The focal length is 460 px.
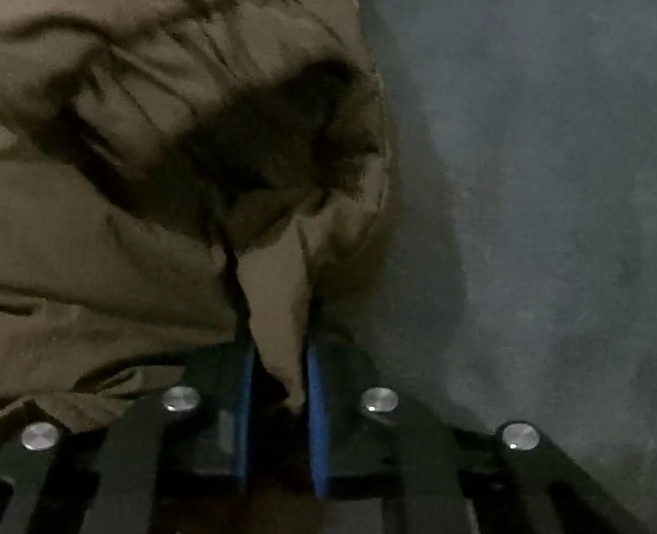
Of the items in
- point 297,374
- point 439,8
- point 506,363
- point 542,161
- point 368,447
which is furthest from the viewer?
point 439,8

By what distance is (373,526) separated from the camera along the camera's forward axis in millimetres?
144

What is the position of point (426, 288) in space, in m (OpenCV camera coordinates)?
(0.038, 0.009, 0.176)

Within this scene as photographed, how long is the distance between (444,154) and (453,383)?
0.101 metres

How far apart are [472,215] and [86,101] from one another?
153 millimetres

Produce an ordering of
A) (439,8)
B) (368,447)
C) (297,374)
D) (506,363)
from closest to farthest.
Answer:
1. (368,447)
2. (297,374)
3. (506,363)
4. (439,8)

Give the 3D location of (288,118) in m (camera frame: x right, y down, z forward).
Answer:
(-0.011, -0.041, 0.122)

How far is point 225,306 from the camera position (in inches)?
4.66

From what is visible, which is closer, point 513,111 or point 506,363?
point 506,363

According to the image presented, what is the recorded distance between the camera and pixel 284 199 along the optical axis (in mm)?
131

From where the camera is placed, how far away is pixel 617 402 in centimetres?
15.7

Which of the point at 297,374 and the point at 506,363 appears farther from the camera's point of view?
the point at 506,363

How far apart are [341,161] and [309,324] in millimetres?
53

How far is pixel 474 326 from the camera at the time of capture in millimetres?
170

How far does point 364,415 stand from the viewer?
83mm

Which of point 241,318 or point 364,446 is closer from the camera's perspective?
point 364,446

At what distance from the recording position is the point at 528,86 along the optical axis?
0.220m

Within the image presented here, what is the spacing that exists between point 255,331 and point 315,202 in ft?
0.144

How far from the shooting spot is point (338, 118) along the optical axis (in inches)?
5.20

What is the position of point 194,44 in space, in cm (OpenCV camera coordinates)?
(-3.2, -5.3, 9.8)

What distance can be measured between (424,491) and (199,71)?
9.8 centimetres

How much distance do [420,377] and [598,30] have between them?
0.850 ft

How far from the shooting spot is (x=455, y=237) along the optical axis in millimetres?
184
